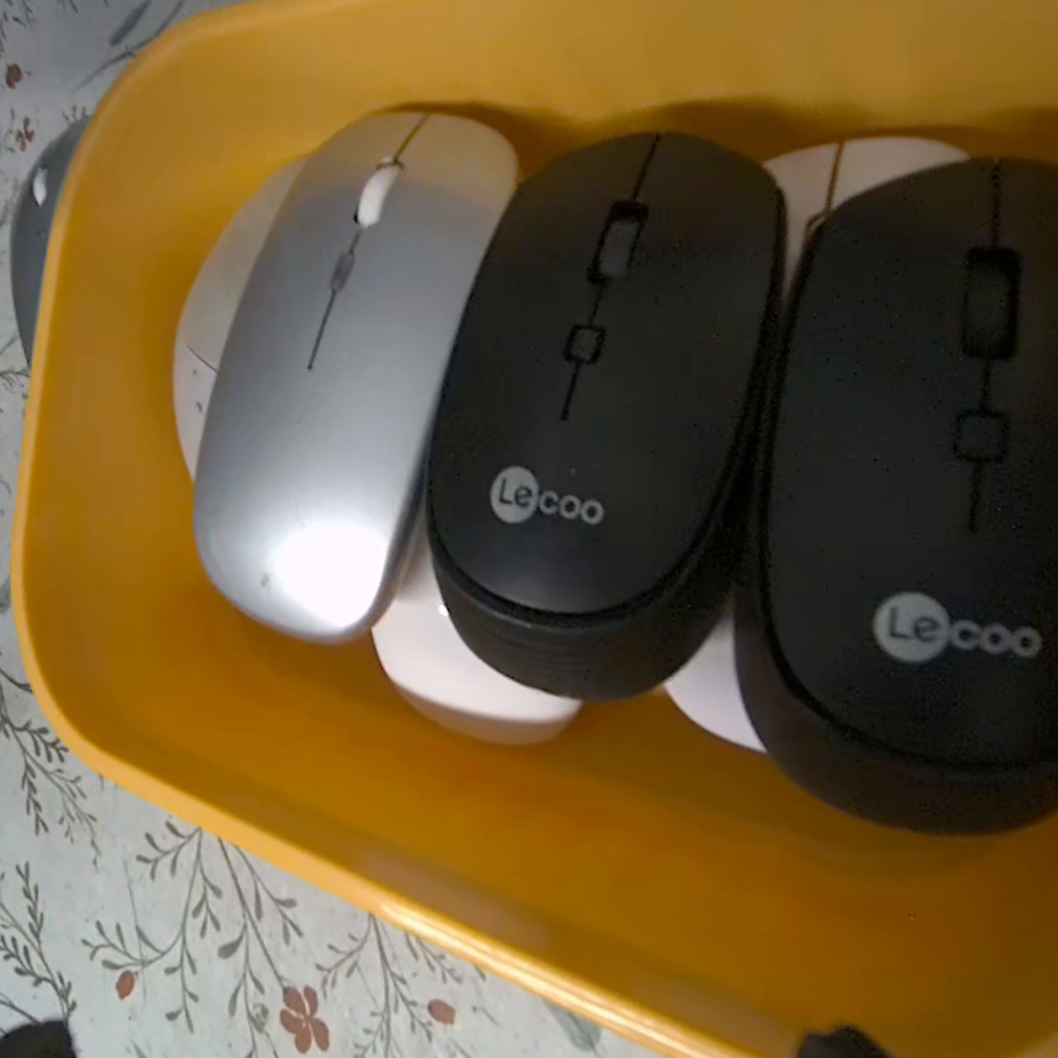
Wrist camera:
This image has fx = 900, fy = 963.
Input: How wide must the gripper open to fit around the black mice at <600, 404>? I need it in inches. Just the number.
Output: 2.2
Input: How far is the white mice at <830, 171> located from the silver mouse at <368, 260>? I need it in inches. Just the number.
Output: 3.5
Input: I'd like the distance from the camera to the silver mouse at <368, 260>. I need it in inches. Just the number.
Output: 7.1
